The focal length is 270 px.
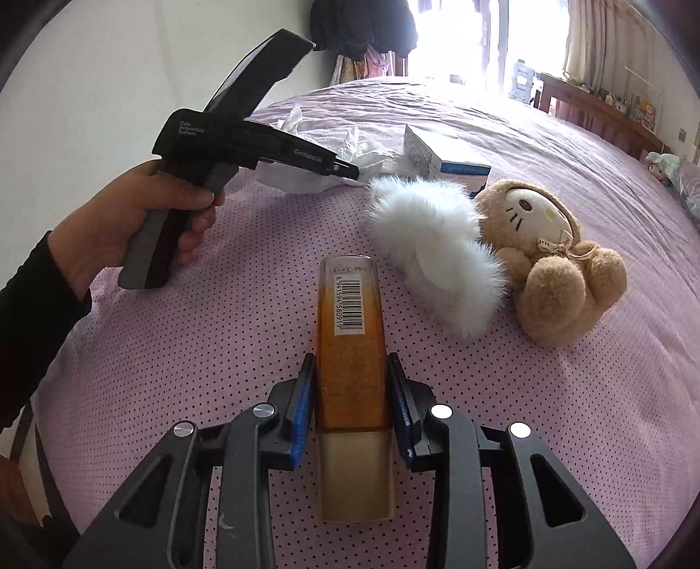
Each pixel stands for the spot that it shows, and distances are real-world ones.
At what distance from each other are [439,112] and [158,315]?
0.592m

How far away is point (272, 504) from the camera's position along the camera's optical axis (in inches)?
3.53

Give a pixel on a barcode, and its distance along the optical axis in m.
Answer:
(352, 315), 0.112 m

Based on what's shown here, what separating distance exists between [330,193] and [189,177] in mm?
125

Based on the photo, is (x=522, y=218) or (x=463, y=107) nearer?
(x=522, y=218)

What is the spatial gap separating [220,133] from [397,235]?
0.119m

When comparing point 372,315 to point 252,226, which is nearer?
point 372,315

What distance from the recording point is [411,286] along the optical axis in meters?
0.140

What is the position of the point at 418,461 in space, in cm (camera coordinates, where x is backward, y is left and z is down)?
(-6.1, -1.9, 4.6)

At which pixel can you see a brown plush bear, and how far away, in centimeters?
(551, 267), 9.7 centimeters

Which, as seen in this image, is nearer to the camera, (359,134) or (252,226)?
(252,226)

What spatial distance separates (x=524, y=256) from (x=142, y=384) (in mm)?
238

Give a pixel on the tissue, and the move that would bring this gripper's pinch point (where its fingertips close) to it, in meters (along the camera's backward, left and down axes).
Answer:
(297, 179), offset (-0.088, 0.045, -0.137)

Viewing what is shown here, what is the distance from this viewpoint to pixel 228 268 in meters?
0.181

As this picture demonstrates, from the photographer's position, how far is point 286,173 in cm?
21.0

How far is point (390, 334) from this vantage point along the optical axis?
0.142 m

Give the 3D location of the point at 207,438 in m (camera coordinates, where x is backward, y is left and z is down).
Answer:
(-0.065, 0.043, 0.044)

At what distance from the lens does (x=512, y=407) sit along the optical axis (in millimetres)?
110

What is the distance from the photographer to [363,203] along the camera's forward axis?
0.214 metres

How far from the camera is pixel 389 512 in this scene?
0.074 meters
